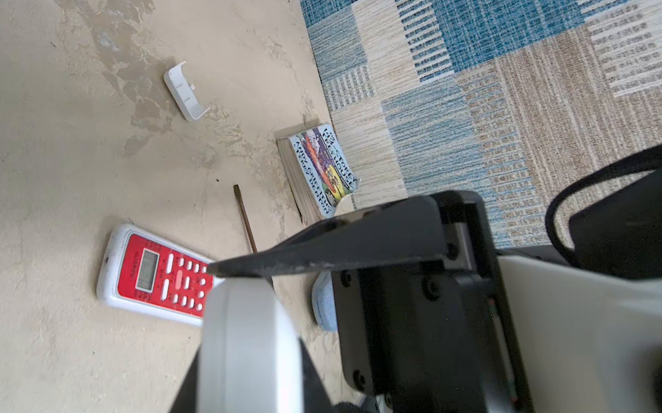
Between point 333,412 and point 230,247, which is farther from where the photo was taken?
point 230,247

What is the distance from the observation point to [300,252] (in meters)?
0.121

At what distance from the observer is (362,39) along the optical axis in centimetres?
76.7

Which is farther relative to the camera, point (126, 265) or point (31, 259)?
point (126, 265)

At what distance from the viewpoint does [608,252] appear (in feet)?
0.575

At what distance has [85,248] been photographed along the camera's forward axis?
0.737 ft

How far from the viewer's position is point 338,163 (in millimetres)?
661

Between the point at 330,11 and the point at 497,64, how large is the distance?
1.148 ft

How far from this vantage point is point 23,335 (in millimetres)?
184

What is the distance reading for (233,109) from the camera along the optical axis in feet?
1.403

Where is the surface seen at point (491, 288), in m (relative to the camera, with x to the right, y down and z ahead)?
(0.055, 0.026, 0.148)

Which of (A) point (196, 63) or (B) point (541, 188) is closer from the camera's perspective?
(A) point (196, 63)

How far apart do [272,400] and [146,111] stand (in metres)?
0.302

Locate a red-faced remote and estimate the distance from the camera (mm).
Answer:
[160, 272], 264 mm

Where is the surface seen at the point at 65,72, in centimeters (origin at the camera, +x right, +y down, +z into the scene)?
(-20.1, -9.4, 22.5)

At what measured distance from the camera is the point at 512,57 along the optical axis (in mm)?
685

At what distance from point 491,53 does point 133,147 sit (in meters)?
0.657

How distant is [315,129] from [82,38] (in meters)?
0.411
